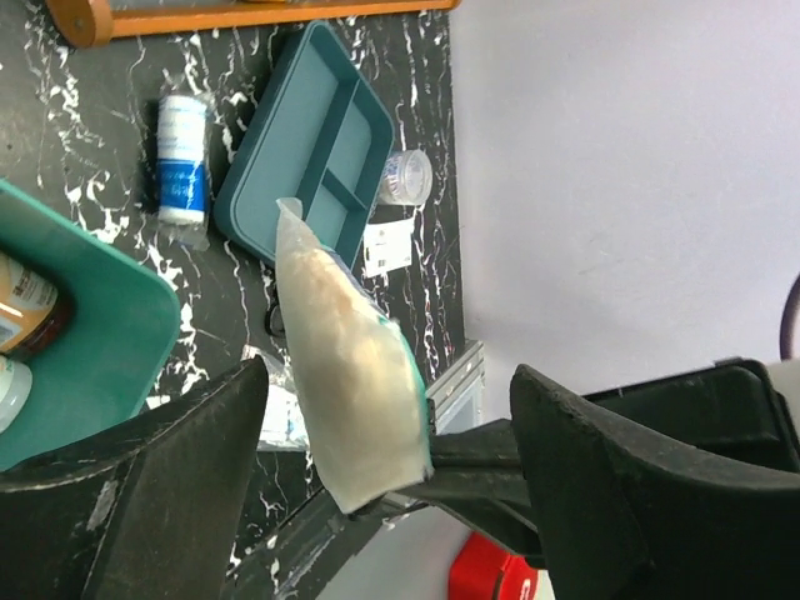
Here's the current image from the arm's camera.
**Find the left/right offset of the brown bottle near [38, 311] relative to the tips of the gripper. (Unit: mm) A rough figure will do. Say it as you would aloud.**
left: one hundred seventy-eight millimetres

**Tell me the along-axis distance from the gripper's tips to the brown bottle near [38, 311]. (Unit: mm) A rough figure will do. Say it as you would aloud.**
seventy-two millimetres

